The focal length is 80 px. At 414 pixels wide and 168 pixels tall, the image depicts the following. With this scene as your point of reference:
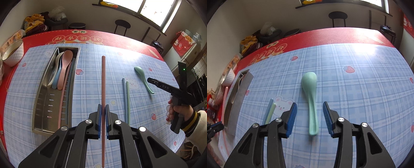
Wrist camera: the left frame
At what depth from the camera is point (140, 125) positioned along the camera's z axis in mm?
204

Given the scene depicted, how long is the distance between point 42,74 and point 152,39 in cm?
181.7

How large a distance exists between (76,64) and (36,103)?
148mm

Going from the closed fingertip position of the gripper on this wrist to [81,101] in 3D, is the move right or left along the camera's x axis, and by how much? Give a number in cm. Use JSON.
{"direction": "left", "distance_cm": 5.7}

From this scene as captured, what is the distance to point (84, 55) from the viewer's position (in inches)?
11.75

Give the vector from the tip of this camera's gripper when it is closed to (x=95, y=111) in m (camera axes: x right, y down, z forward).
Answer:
(-0.018, 0.031, 0.070)

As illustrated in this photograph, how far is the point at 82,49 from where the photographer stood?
1.025 feet

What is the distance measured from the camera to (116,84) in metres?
0.259

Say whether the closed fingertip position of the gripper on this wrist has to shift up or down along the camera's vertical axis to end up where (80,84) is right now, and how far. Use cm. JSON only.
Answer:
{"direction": "up", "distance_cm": 3.8}

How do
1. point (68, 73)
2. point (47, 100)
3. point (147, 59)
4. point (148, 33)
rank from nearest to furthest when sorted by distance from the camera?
point (47, 100), point (68, 73), point (147, 59), point (148, 33)

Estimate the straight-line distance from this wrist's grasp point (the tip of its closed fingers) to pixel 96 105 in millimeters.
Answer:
82

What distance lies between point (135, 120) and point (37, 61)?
42.0 cm

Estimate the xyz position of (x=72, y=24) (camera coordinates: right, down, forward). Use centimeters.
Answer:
(-41.6, -84.8, 78.7)

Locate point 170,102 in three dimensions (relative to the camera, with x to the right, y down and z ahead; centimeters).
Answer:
(22.9, 5.7, 19.4)

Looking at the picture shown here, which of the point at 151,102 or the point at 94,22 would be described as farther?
the point at 94,22

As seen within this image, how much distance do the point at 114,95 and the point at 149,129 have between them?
17.0 cm

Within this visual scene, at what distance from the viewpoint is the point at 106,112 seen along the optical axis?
0.322 ft

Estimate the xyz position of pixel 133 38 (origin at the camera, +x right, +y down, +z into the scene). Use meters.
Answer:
(0.568, -0.872, 1.209)

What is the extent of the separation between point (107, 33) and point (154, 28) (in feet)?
4.144

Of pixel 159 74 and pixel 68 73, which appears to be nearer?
pixel 68 73

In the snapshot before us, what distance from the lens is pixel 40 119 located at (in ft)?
0.461

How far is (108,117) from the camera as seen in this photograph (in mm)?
86

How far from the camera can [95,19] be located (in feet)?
2.787

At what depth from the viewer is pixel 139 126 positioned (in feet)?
0.664

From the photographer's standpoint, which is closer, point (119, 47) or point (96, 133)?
point (96, 133)

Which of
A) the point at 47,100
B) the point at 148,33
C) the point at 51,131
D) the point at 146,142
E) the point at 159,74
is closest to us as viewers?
the point at 146,142

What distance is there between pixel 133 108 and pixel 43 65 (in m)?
0.348
